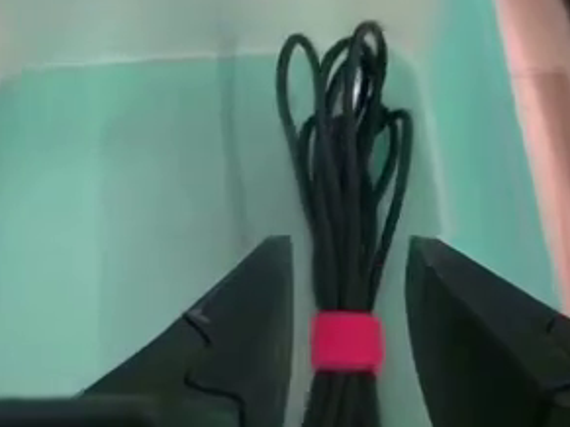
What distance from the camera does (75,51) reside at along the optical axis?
23.8cm

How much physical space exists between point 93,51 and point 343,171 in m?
0.119

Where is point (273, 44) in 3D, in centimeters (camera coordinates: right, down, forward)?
(-0.4, -6.3, 23.2)

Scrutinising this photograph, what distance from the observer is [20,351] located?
0.207 meters

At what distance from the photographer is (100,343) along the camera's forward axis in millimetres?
206

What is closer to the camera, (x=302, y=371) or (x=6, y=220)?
(x=302, y=371)

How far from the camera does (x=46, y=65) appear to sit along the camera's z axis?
0.242m

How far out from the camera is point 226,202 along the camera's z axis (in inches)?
8.66

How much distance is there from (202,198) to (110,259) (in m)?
0.037

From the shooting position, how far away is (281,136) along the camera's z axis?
0.739 ft

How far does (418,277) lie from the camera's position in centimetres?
10.0

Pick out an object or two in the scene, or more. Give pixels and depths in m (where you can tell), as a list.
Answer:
- red band (347, 341)
- coiled black cable (343, 136)
- pale green bin (147, 145): 0.230 m

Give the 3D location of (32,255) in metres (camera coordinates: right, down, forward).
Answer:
(-0.085, 0.014, 0.218)

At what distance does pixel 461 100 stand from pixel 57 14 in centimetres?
14.5

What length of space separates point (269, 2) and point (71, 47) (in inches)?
3.08

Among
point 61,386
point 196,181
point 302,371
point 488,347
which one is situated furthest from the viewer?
point 196,181

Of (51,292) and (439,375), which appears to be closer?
(439,375)

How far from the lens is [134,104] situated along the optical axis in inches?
9.30
